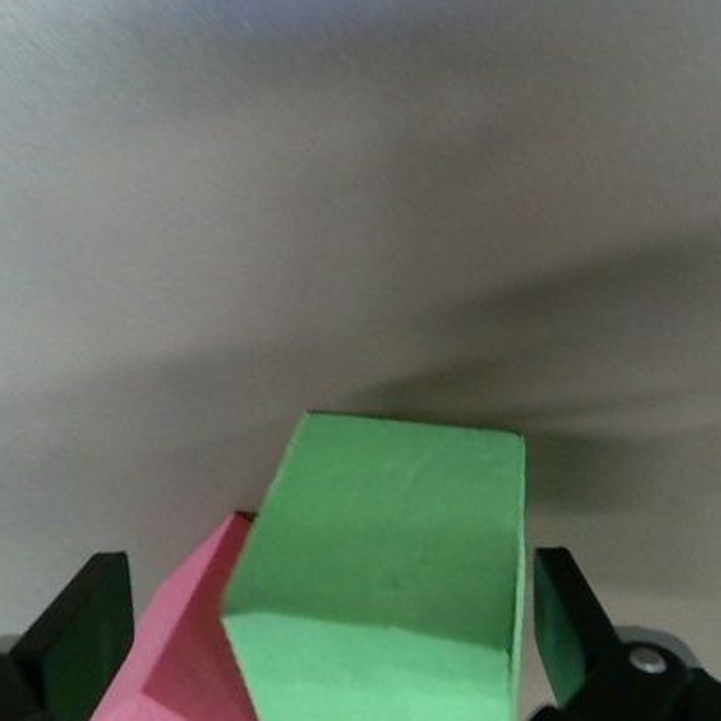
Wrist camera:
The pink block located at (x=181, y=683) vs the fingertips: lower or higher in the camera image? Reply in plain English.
The pink block located at (x=181, y=683) is lower in the camera image.
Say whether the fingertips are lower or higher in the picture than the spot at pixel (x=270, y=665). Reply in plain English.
In the picture, the fingertips appear higher than the spot at pixel (x=270, y=665).
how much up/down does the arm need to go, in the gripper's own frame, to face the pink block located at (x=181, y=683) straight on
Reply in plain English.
To line the gripper up with the pink block located at (x=181, y=683) in its own frame, it must move 1.6 inches down.
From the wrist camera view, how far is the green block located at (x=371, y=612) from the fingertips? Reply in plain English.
Distance from the claw tips to the green block located at (x=371, y=612) is estimated at 1.1 inches.
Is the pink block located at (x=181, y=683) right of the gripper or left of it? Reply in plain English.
With the gripper as reference, the pink block located at (x=181, y=683) sits to the left.
